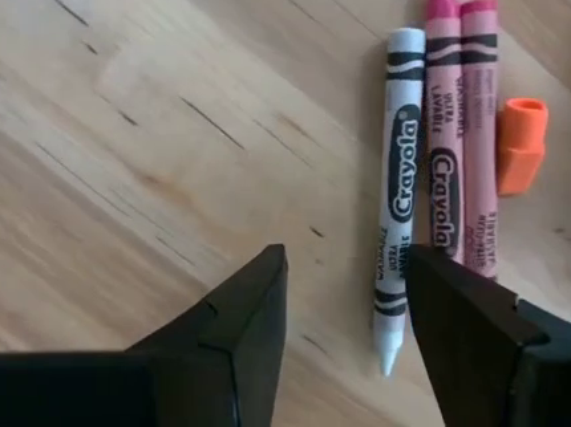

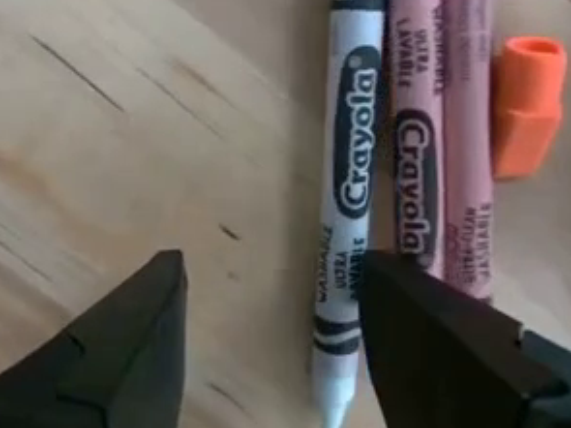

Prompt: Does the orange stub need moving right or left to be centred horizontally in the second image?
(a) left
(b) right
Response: a

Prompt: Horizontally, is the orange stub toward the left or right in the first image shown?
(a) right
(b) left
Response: a

